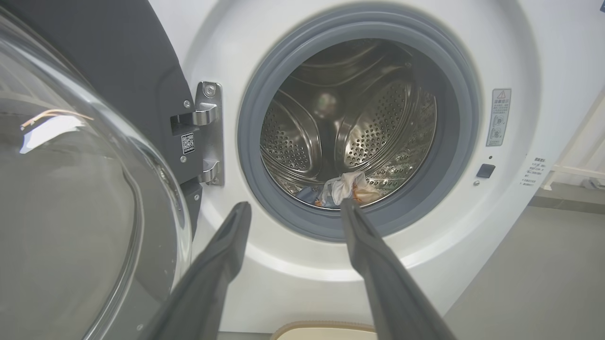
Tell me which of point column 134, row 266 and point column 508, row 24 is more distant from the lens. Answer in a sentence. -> It would be point column 508, row 24.
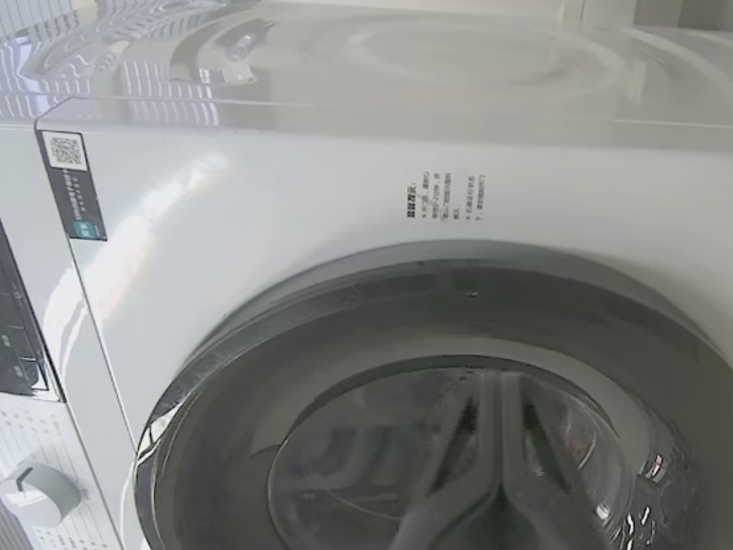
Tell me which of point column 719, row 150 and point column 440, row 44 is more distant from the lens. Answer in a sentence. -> It would be point column 440, row 44.
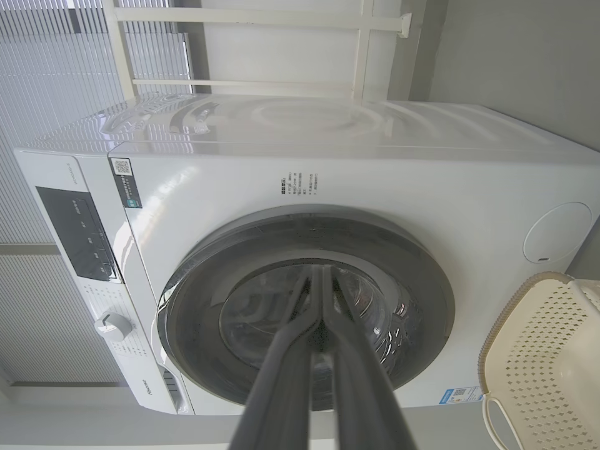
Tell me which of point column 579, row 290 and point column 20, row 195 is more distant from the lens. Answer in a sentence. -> It would be point column 20, row 195.
